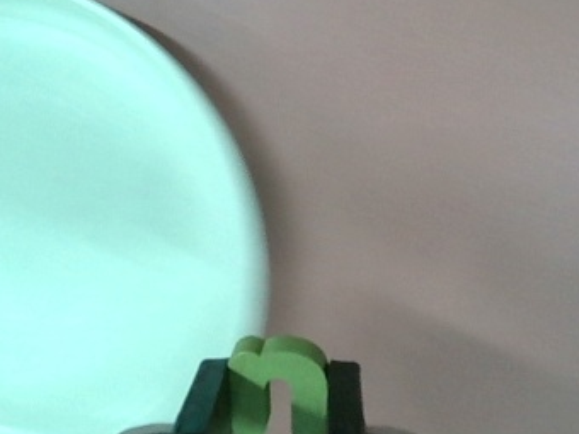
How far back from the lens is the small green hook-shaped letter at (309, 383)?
About 153 mm.
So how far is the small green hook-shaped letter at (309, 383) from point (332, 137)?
About 109 mm.
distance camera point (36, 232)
About 254 mm.
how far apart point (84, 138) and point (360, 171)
About 102 mm.
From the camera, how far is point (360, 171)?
About 240 mm.
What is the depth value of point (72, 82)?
About 239 mm.
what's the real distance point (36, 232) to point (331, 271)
About 112 mm.
